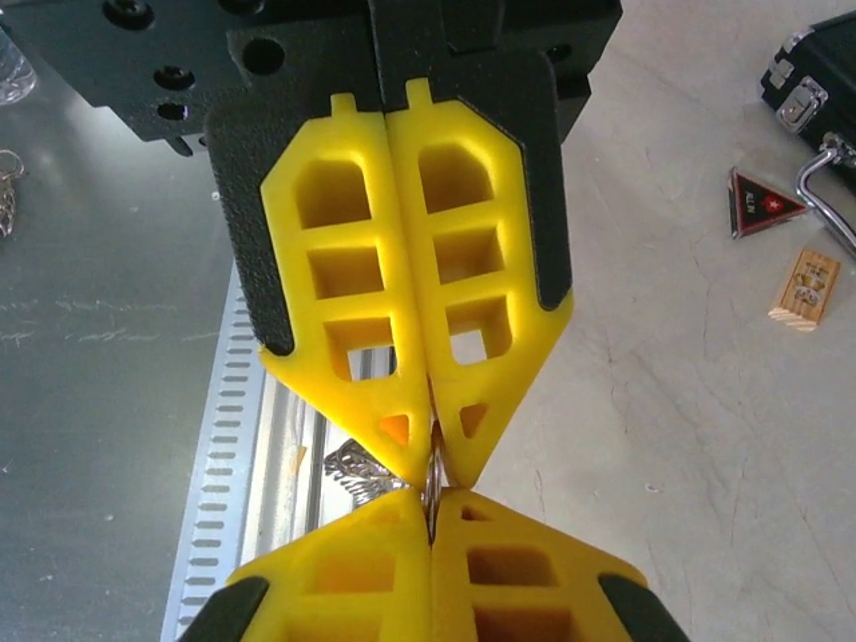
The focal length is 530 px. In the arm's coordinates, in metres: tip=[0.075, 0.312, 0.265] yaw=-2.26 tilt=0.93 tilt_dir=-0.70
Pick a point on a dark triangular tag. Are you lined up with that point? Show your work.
Dark triangular tag: pixel (759, 206)
Going straight down, the gripper lands at: (428, 570)
Error right in the picture ≈ 0.267 m
Error up in the picture ≈ 0.259 m
Picture right, in the arm's axes = (cos(yaw), sin(yaw)) = (cos(-2.26), sin(-2.26)) = (-0.636, -0.772)
Picture up, in the arm's axes = (-sin(yaw), cos(yaw)) = (0.772, -0.636)
Move = error right × picture right + error up × picture up = 0.267 × (-0.636, -0.772) + 0.259 × (0.772, -0.636) = (0.030, -0.371) m
Goal = tip + move = (0.075, 0.312) + (0.030, -0.371) = (0.105, -0.059) m
Distance to move = √(0.030² + (-0.371)²) = 0.372 m
Lined up (within 0.02 m)? 0.372 ≥ 0.02, so no
